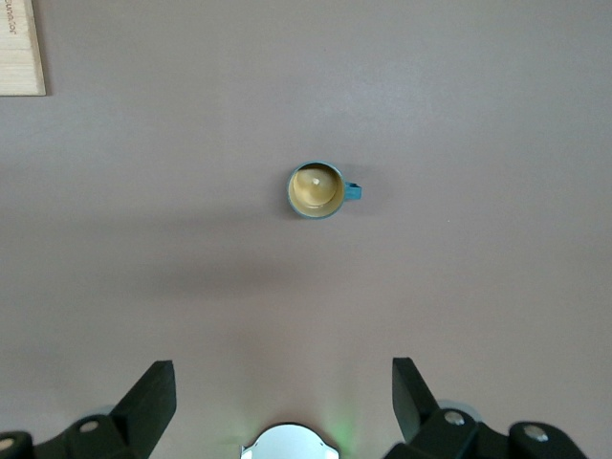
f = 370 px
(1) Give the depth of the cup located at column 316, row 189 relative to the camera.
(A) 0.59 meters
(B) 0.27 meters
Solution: (A) 0.59 meters
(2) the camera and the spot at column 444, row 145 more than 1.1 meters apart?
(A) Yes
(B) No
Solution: (B) No
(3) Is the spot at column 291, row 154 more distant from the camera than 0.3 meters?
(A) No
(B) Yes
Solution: (B) Yes
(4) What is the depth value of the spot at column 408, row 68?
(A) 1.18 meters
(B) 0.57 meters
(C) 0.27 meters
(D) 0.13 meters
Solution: (B) 0.57 meters
